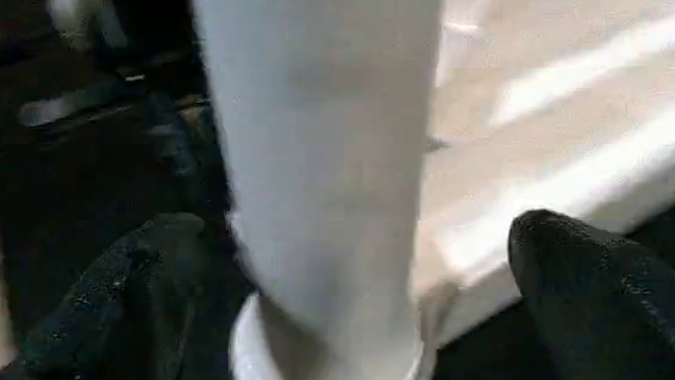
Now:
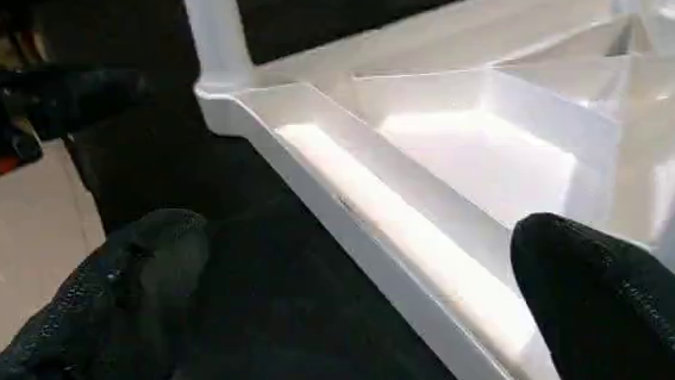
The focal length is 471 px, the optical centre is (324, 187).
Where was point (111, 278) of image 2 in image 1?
on the gripper
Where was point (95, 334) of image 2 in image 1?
on the gripper
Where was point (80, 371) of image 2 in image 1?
on the gripper
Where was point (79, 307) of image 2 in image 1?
on the gripper
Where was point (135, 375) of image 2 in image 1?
on the gripper
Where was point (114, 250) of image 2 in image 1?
on the gripper
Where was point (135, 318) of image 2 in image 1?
on the gripper
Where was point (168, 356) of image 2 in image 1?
on the gripper
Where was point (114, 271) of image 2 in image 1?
on the gripper
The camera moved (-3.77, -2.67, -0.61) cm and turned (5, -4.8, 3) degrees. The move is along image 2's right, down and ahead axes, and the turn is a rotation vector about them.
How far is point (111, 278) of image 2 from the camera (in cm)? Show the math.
Match in image 1: it moves with the camera, so can't triangulate
Depth ≈ 6.7 cm
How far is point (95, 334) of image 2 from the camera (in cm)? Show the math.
Match in image 1: it moves with the camera, so can't triangulate
Depth ≈ 6.1 cm
